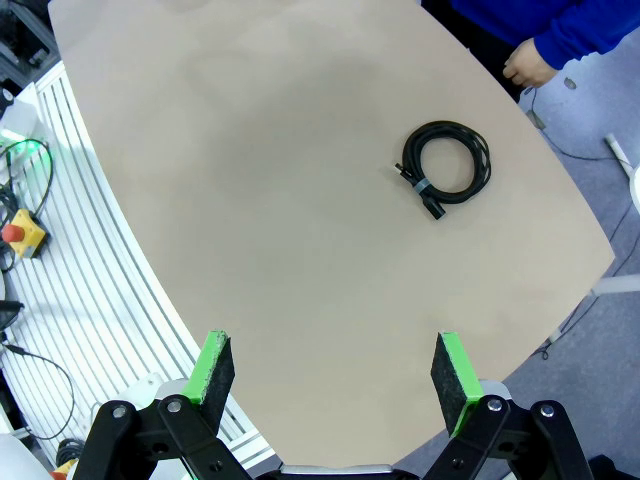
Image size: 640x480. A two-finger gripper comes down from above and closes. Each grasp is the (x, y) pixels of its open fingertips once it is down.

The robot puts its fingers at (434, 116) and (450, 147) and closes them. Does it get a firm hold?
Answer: Yes

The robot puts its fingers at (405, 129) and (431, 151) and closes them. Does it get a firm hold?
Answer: Yes

